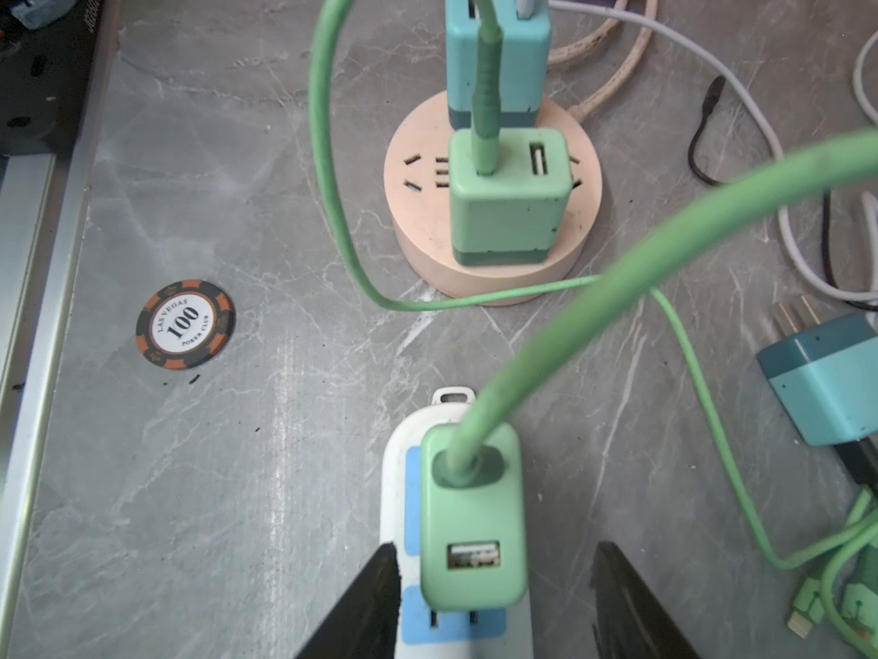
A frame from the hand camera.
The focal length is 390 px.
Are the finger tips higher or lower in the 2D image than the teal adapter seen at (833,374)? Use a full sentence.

The finger tips are lower in the 2D image.

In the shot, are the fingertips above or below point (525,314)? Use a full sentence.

In the shot, the fingertips are below point (525,314).

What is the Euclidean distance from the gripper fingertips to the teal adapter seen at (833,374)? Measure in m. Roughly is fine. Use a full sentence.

Measured at the fingertips, my distance to the teal adapter seen at (833,374) is 0.16 m.

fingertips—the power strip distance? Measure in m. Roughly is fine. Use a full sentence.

The gap between the jaw tips and the power strip is about 0.05 m.

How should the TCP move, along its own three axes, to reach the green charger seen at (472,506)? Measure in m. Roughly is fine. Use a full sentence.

The hand-frame displacement from the fingertips to the green charger seen at (472,506) is 0.00 m left, 0.01 m up and 0.01 m forward.

